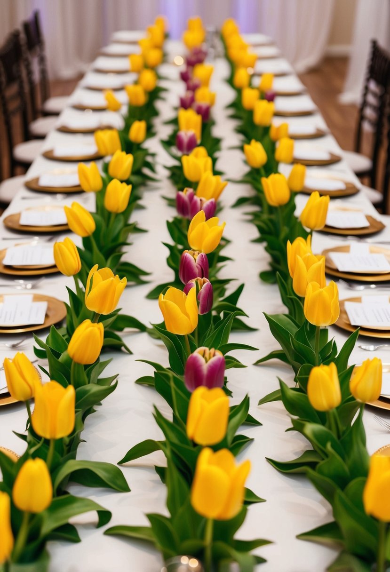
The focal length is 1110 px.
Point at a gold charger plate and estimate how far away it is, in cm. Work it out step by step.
Location: (357, 231)
Edges: (320, 232), (384, 225)
Size in pixels = √((384 - 320)² + (232 - 225)²) = 64 px
Real size ≈ 29.0 cm
Depth = focal length × real size / size in pixels = 1110 × 29.0 / 64 = 503.0 cm
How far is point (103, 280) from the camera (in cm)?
349.0
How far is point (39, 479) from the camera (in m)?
2.770
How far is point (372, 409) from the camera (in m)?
3.604
